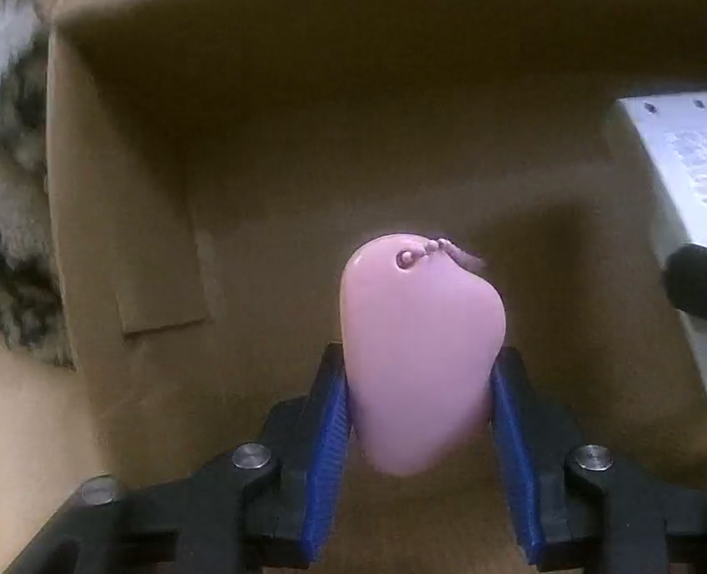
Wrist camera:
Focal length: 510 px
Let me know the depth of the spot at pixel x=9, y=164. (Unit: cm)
17.4 cm
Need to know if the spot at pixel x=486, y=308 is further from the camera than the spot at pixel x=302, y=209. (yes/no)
No
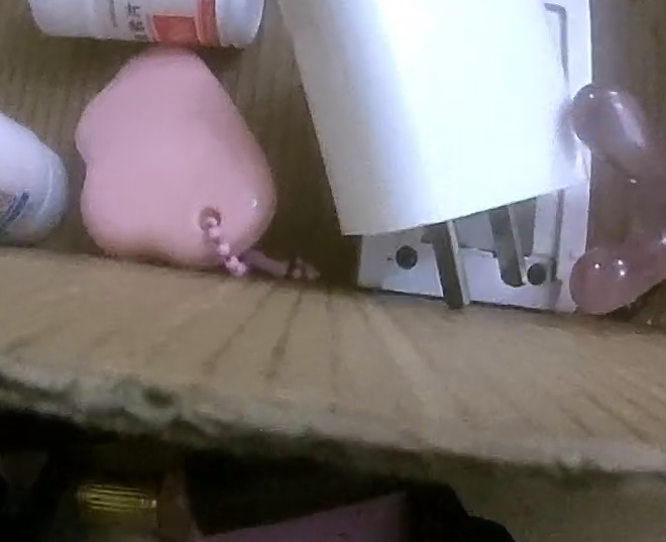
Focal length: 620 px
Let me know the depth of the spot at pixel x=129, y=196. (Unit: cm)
11.1 cm
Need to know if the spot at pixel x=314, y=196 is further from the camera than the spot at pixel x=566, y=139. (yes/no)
Yes
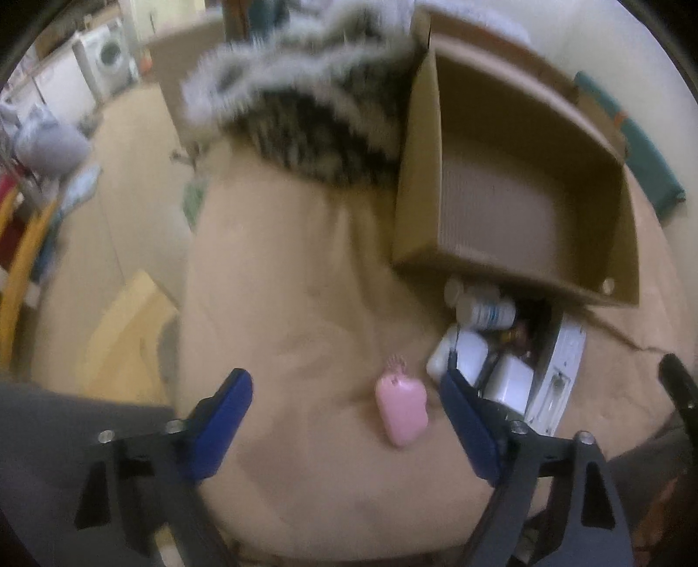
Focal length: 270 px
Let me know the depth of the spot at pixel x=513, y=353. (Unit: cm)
19.0 cm
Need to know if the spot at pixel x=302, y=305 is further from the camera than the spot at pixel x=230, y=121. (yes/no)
No
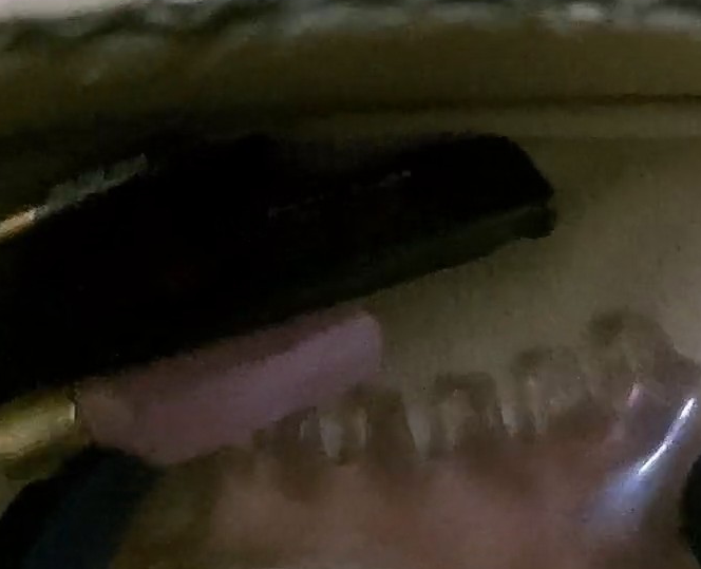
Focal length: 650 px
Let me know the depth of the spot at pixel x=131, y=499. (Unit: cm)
9.7 cm
